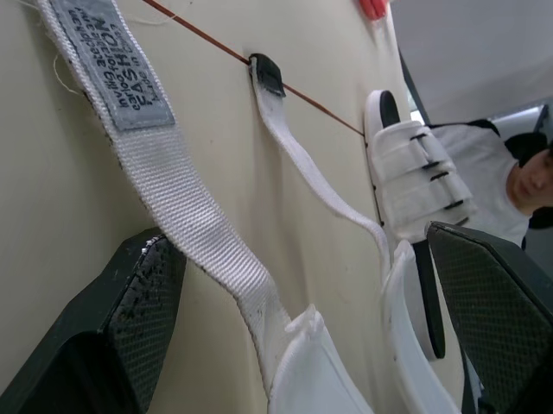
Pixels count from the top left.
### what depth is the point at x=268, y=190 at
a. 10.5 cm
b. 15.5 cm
b

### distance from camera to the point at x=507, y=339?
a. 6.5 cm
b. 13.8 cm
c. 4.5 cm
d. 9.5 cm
a

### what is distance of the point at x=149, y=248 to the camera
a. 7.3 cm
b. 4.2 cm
a

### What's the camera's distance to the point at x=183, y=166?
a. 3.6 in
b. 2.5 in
a

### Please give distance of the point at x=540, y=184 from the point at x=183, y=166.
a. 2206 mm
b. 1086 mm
b

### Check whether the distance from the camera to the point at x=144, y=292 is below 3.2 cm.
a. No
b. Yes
a

